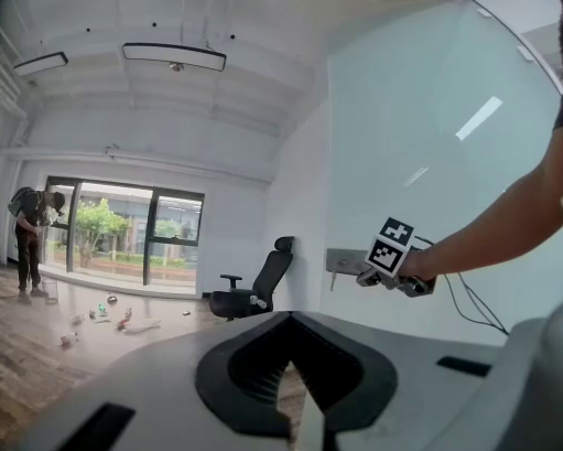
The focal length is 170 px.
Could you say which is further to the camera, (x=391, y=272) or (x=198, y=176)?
(x=198, y=176)

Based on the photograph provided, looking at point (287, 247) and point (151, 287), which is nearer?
point (287, 247)

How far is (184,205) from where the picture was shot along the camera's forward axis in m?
2.73

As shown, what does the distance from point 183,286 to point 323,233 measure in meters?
2.71

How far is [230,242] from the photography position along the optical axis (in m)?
2.81

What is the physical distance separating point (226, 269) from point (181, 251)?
884 mm

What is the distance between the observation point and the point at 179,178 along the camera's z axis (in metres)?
2.57

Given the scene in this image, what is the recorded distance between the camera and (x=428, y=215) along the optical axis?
0.42 metres

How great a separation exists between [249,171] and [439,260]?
274.4 centimetres

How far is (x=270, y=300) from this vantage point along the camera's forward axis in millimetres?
1577

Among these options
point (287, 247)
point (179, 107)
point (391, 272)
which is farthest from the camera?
point (179, 107)

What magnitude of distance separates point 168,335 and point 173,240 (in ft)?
5.62

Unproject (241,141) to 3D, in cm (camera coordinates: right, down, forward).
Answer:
(-73.0, -153.4, 282.6)

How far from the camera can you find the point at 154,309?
1874 mm

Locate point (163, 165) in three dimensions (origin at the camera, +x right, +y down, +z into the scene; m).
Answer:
(-1.862, -0.941, 2.246)

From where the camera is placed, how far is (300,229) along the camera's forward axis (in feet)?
5.56

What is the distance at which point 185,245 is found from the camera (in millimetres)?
2728

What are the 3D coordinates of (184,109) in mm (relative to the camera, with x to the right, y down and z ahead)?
(-1725, -2051, 2374)

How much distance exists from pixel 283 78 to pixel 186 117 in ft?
5.90

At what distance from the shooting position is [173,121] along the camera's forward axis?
2356 mm

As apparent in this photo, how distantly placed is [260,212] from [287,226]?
3.729 feet

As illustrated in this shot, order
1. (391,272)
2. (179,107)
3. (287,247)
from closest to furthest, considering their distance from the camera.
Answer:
(391,272), (287,247), (179,107)
